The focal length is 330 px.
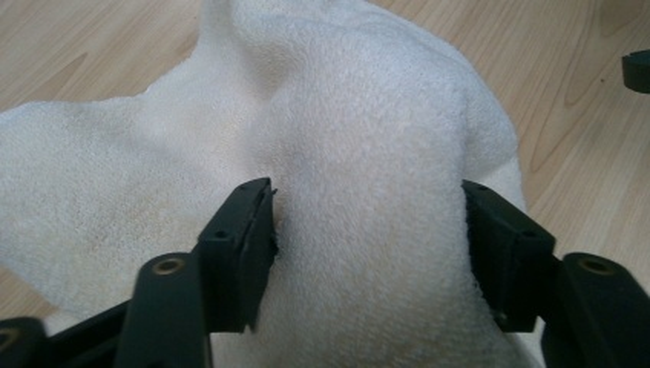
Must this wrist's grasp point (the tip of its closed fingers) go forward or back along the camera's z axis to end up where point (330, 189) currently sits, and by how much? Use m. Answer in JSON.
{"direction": "back", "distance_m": 0.027}

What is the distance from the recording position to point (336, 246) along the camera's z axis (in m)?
0.083

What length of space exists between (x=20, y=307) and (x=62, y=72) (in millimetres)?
144

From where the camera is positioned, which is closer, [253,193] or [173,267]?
[173,267]

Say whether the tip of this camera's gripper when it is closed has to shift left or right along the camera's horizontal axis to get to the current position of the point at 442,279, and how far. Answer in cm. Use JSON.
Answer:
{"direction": "right", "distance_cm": 1.7}

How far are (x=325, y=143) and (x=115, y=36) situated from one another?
0.214 metres

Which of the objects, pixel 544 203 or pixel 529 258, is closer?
pixel 529 258

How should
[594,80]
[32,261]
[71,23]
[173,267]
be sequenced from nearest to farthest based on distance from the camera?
[173,267] < [32,261] < [594,80] < [71,23]

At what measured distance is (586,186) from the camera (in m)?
0.182

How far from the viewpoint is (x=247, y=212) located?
8.2cm

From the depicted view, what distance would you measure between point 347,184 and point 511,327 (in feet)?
0.164

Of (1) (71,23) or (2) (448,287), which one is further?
(1) (71,23)

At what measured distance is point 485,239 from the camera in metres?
0.082

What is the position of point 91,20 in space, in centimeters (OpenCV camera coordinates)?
(-16.1, -11.3, 22.7)

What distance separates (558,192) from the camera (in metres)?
0.181

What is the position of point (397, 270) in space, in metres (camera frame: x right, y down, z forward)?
(0.017, 0.020, 0.077)

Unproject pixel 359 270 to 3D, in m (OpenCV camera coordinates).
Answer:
(0.008, 0.021, 0.079)

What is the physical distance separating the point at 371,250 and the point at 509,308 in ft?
0.108

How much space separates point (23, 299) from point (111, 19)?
18.2 centimetres

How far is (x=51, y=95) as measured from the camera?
0.690 ft

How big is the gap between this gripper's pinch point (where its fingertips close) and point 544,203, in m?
0.128

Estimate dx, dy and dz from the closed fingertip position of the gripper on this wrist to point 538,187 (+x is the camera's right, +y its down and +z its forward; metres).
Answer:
(0.108, -0.006, 0.069)

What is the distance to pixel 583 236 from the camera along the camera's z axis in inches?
6.83

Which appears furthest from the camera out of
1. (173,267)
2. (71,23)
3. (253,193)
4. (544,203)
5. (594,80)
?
(71,23)

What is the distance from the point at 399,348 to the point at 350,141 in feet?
0.166

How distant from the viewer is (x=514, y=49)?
8.24 inches

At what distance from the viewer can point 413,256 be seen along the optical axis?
0.077 m
